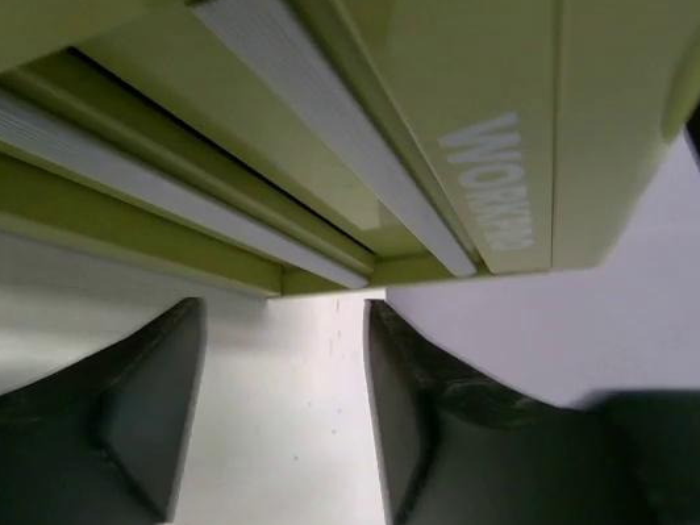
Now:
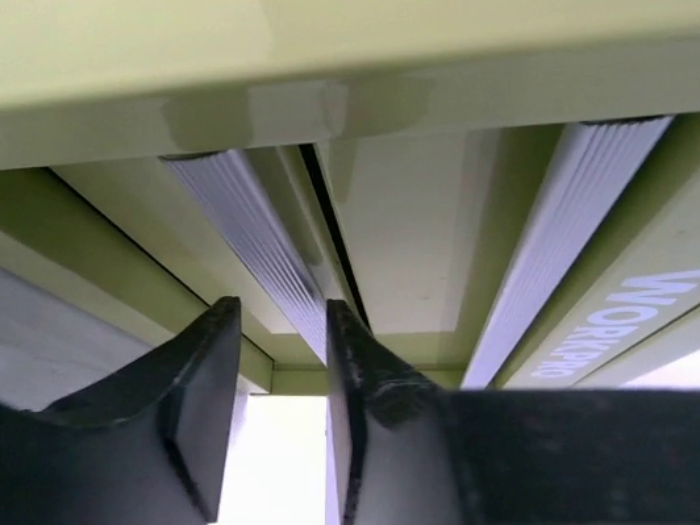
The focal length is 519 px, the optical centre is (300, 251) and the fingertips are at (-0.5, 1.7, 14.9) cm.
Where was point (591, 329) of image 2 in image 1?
[482, 194]
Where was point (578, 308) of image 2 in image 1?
[439, 175]
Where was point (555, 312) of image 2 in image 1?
[427, 183]
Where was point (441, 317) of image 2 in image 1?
[377, 208]
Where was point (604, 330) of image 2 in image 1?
[498, 194]
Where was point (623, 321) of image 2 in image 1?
[501, 182]
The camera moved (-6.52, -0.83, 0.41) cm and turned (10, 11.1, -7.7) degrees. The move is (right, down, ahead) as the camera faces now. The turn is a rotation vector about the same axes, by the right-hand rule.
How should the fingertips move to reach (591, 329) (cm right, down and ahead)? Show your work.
In image 1: (482, 194)
Lens distortion: small
With the camera's turn undone = (482, 194) rotated by (-10, -11.1, 7.7) degrees = (375, 303)
Shift in x = 375 - 591 = -216 px
Pixels from centre = 375 - 300 = 75 px
Depth = (focal length * move right - pixels from centre * move ahead) / shift = (519 * (-6.52) - 75 * 0.41) / (-216) = (-3383.88 - 30.75) / (-216) = -3414.63 / (-216) = 15.8 cm
Right of the camera = (x - centre x) * depth / focal length = (591 - 300) * 15.8 / 519 = 8.9 cm
Down from the camera = (y - centre y) * depth / focal length = (329 - 251) * 15.8 / 519 = 2.4 cm
From the fingertips = (right, down, depth) - fingertips = (8.9, 2.4, 15.8) - (-0.5, 1.7, 14.9) = (9.4, 0.7, 0.9) cm
Between the fingers? no
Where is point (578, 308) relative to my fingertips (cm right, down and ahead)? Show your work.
In image 1: (439, 175)
Lens distortion: small
With the camera's turn undone = (439, 175) rotated by (-10, -11.1, 7.7) degrees = (337, 279)
Shift in x = 337 - 578 = -241 px
Pixels from centre = 337 - 300 = 37 px
Depth = (focal length * move right - pixels from centre * move ahead) / shift = (519 * (-6.52) - 37 * 0.41) / (-241) = (-3383.88 - 15.17) / (-241) = -3399.05 / (-241) = 14.1 cm
Right of the camera = (x - centre x) * depth / focal length = (578 - 300) * 14.1 / 519 = 7.6 cm
Down from the camera = (y - centre y) * depth / focal length = (308 - 251) * 14.1 / 519 = 1.5 cm
From the fingertips = (right, down, depth) - fingertips = (7.6, 1.5, 14.1) - (-0.5, 1.7, 14.9) = (8.1, -0.2, -0.8) cm
Between the fingers? no
